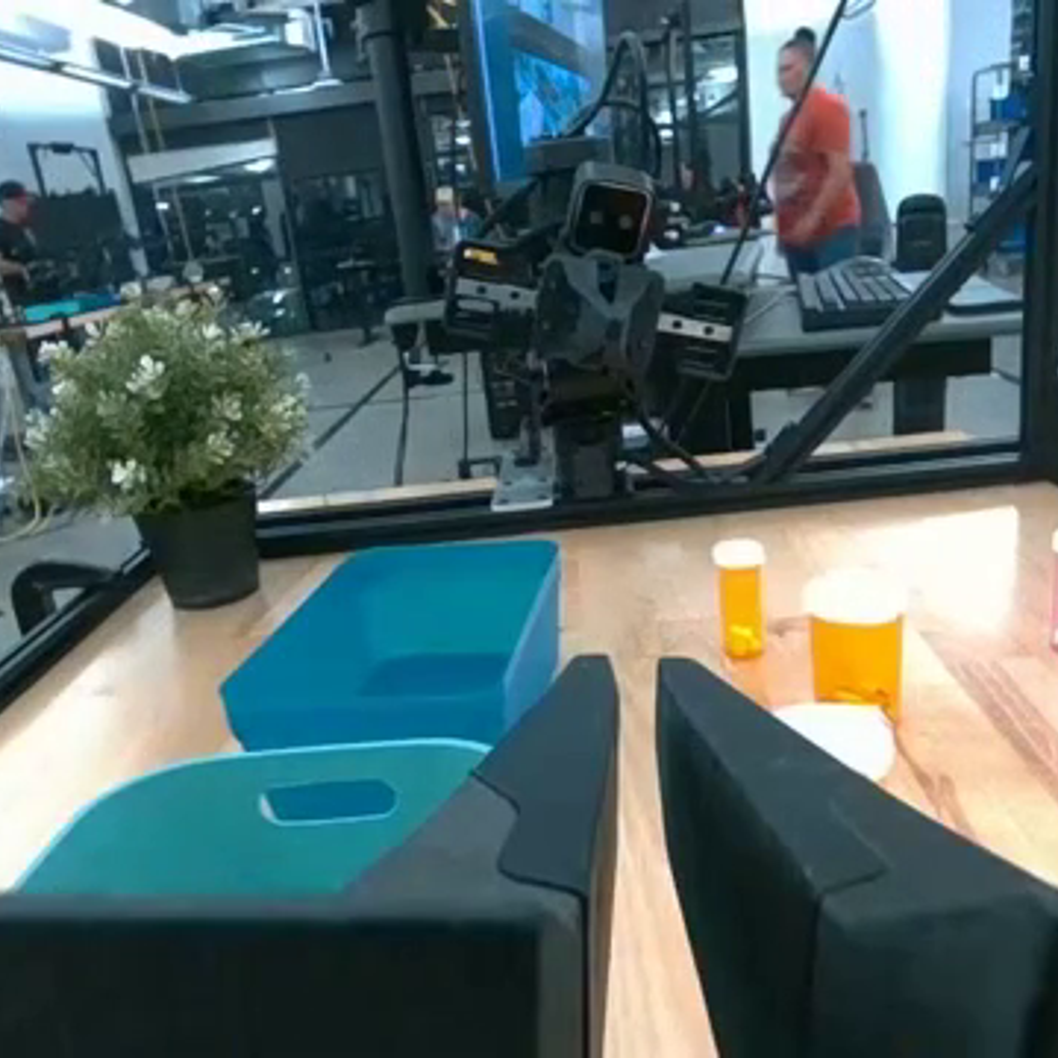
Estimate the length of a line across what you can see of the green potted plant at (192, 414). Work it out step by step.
Actual size ≈ 15.7 cm
Edge pixels: (114, 514), (260, 330)
Apparent size = √((260 - 114)² + (514 - 330)²) = 235 px
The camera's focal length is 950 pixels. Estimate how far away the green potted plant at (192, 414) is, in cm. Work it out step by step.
Distance = focal length × actual size / apparent size = 950 × 15.7 / 235 = 63.5 cm
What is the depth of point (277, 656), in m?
0.452
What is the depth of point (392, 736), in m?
0.386
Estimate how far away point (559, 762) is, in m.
0.078
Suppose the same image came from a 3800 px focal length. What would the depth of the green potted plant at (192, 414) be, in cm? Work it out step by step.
Distance = focal length × actual size / apparent size = 3800 × 15.7 / 235 = 253.9 cm
